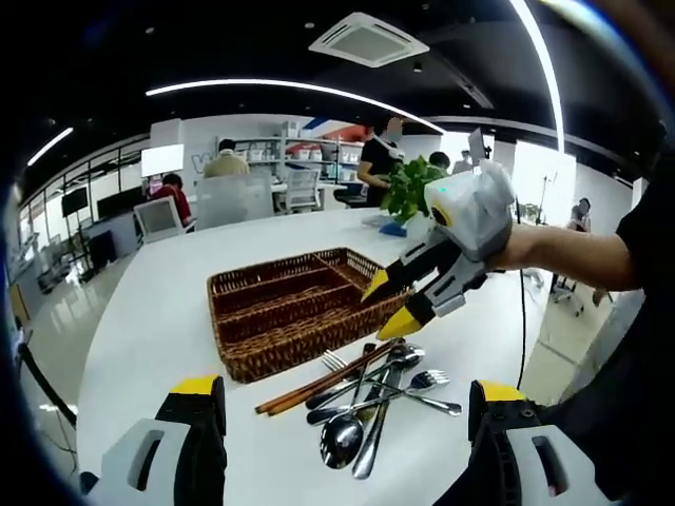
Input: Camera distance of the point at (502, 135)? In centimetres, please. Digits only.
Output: 355.2
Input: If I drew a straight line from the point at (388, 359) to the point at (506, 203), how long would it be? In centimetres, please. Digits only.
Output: 25.8
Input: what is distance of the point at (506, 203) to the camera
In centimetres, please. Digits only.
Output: 14.0
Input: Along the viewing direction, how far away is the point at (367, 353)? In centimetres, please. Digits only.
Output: 31.6
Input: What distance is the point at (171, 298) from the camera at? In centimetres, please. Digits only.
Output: 39.0
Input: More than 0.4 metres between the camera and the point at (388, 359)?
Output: No
